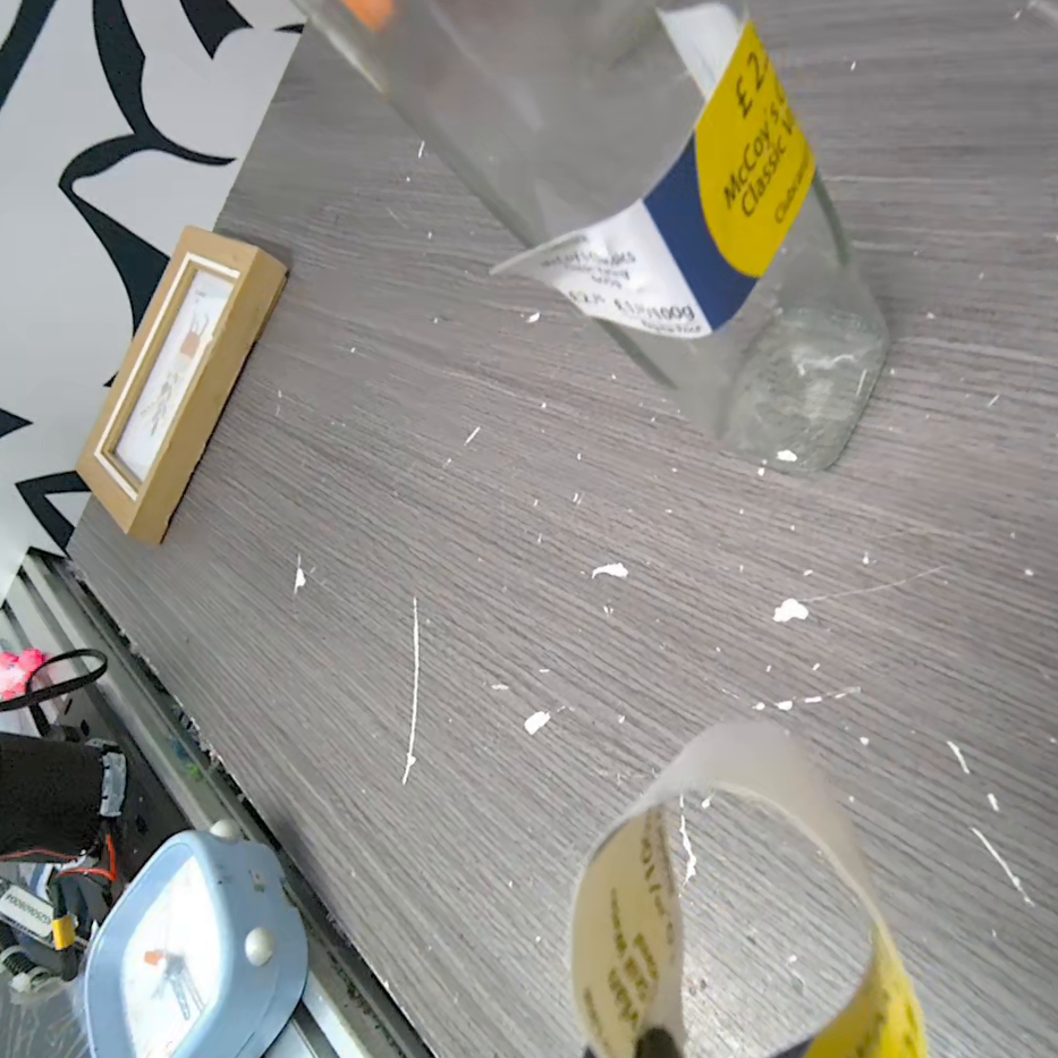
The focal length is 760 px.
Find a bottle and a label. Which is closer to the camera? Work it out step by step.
Bottle: at (577, 68), depth ~ 13.4 cm
Label: at (660, 271), depth ~ 16.6 cm
Comparison: 13.4 < 16.6
Closer to the camera: bottle
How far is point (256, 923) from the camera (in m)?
0.310
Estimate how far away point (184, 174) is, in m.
0.610
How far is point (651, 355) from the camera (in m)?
0.204
